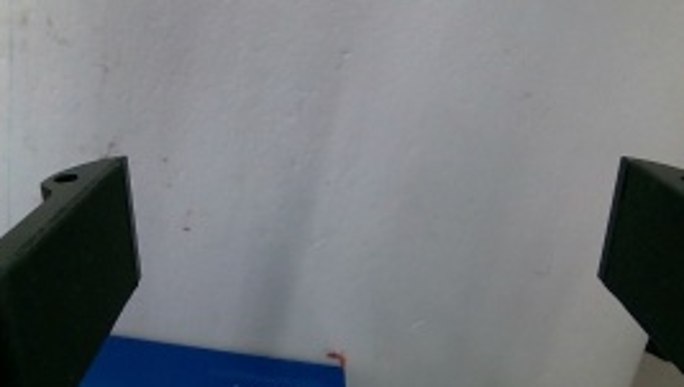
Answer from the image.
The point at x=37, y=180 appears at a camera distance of 22.8 centimetres.
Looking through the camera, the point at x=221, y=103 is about 22.4 centimetres away.
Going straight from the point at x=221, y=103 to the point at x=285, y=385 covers 12.4 centimetres.
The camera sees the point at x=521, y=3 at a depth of 22.0 centimetres.
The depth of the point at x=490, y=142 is 23.7 centimetres.
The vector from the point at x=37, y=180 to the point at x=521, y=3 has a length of 21.1 centimetres.
